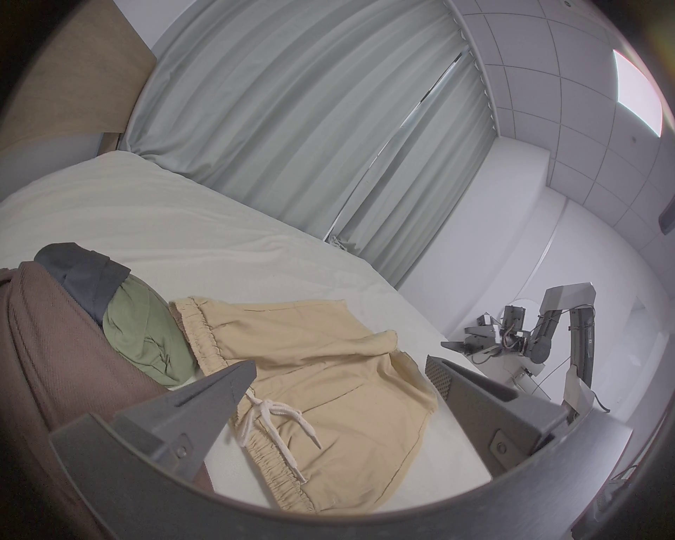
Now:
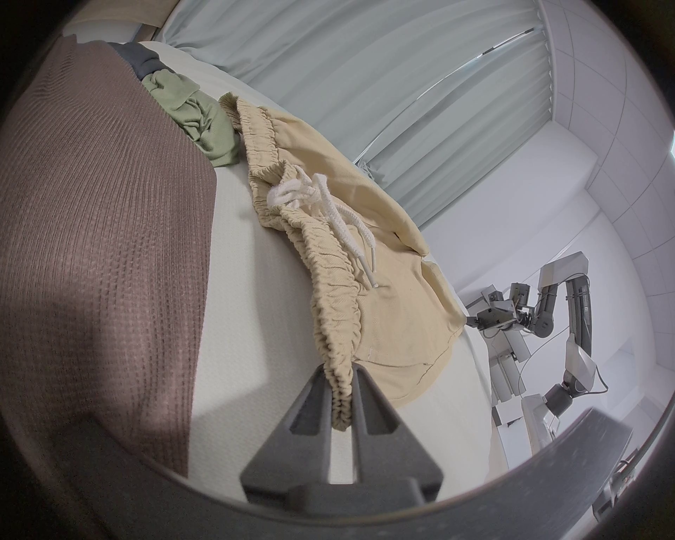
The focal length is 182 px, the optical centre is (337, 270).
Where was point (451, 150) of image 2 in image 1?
[413, 202]
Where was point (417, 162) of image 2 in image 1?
[383, 223]
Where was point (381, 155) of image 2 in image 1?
[348, 227]
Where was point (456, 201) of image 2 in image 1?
[430, 244]
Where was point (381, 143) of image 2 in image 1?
[345, 216]
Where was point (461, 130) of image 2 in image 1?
[416, 182]
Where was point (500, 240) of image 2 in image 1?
[481, 269]
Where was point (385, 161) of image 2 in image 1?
[353, 231]
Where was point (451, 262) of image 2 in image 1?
[440, 304]
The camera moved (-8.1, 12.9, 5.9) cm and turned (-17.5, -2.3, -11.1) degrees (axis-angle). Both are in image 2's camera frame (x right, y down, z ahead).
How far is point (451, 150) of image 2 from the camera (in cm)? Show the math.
Same point in image 1: (413, 202)
Lens distortion: too large to triangulate
Depth: about 127.4 cm
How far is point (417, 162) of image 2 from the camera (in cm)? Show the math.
Same point in image 1: (383, 223)
Lens distortion: too large to triangulate
Depth: about 134.5 cm
